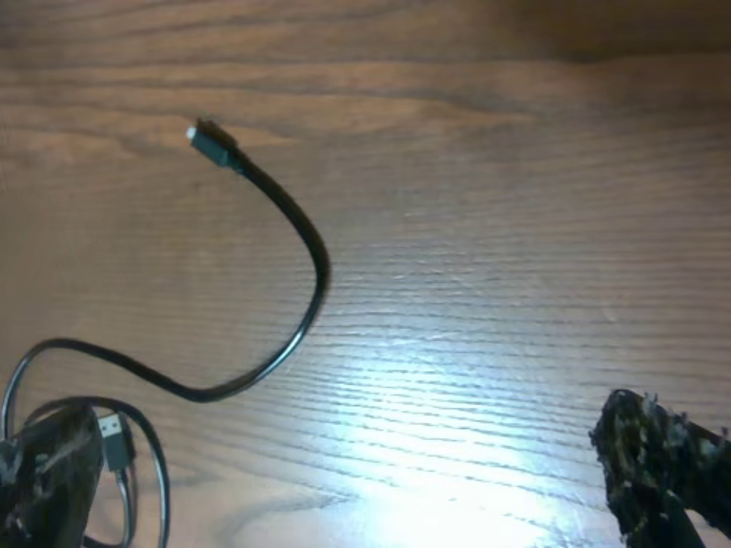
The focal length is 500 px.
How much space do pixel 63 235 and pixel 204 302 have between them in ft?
0.340

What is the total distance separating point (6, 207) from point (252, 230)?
0.569 ft

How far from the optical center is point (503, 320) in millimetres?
217

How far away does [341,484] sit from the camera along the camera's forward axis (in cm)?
25.3

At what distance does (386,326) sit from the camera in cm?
23.3

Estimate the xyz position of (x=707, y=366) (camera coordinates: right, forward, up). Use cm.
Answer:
(13.2, 19.8, -3.6)

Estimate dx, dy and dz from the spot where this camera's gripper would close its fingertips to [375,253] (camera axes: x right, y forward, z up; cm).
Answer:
(1.0, 13.5, 4.4)

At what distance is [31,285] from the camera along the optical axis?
29.6 cm

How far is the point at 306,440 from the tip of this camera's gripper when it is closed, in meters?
0.170

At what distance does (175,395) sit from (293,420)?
7.3cm

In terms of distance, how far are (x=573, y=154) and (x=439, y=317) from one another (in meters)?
0.087

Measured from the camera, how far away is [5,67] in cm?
27.7

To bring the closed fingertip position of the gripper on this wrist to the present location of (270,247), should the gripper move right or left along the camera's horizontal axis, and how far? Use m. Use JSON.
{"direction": "left", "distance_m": 0.042}

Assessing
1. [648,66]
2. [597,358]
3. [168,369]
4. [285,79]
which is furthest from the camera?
[168,369]

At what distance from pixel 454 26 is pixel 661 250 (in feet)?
0.398

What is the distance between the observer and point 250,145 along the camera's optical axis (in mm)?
239

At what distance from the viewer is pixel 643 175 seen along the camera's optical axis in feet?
0.638

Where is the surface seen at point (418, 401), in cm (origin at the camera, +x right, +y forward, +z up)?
(2.4, 23.4, -6.0)

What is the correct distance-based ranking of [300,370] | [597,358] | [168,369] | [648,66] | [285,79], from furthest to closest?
[168,369] > [300,370] > [285,79] > [597,358] > [648,66]

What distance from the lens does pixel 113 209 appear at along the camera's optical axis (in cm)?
26.9

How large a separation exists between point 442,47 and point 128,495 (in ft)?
1.006

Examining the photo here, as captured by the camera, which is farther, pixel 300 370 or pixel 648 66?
pixel 300 370

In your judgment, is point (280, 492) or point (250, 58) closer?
point (250, 58)

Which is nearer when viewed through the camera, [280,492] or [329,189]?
[329,189]

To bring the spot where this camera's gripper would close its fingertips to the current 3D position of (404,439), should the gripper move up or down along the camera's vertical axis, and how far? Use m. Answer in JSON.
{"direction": "down", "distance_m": 0.045}

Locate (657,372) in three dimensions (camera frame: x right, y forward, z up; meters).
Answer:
(0.116, 0.203, -0.039)

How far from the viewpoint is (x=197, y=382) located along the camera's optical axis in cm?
27.0
